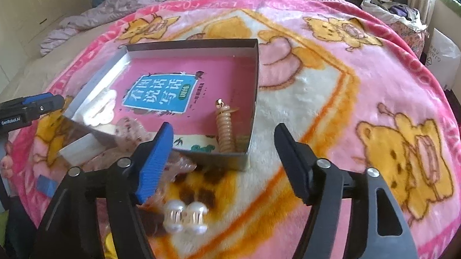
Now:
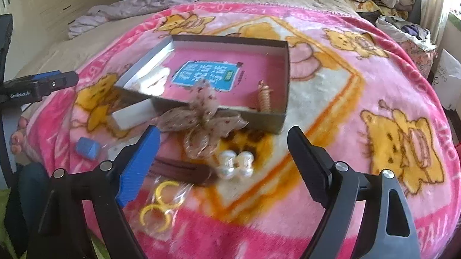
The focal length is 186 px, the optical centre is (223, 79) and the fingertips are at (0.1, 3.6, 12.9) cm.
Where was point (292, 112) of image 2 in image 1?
[264, 137]
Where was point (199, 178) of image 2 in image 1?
[148, 228]
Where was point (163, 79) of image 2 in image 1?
[111, 103]
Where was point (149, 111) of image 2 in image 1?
[96, 145]
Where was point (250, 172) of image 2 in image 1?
[203, 229]
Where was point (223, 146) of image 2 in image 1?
[174, 190]
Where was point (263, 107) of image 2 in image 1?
[221, 136]
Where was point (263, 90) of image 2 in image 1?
[223, 112]
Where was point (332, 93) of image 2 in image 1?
[317, 103]
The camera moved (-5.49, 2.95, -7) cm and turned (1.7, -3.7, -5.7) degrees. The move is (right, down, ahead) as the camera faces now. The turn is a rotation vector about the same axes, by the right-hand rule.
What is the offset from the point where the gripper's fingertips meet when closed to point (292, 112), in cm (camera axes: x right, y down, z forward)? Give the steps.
Match in image 1: (264, 137)
Lens distortion: small
Corrected for the turn = (264, 137) rotated by (-1.7, 3.7, 5.7) degrees = (271, 149)
Shift in y = 149 − 112 = 37 px
Pixels from centre = 149 − 79 = 70 px
Depth = (focal length × move down − pixels from centre × move ahead) / shift = (186 × 2.95 − 70 × (-7)) / 37 = (548.7 − (-490)) / 37 = 1038.7 / 37 = 28.1 cm
Right of the camera ≈ 11.2 cm
Down from the camera ≈ 5.4 cm
Offset = (right, down, depth) − fingertips = (11.2, 5.4, 28.1) − (0.1, 3.6, 12.9) = (11.1, 1.8, 15.2) cm
Between the fingers? no
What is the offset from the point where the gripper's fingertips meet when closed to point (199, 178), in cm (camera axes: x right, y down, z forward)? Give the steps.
Match in image 1: (148, 228)
Lens distortion: too large to triangulate
Estimated depth ≈ 19.8 cm
Right of the camera ≈ -2.9 cm
Down from the camera ≈ 11.8 cm
Offset = (right, down, depth) − fingertips = (-2.9, 11.8, 19.8) − (0.1, 3.6, 12.9) = (-3.0, 8.2, 6.9) cm
Between the fingers? no
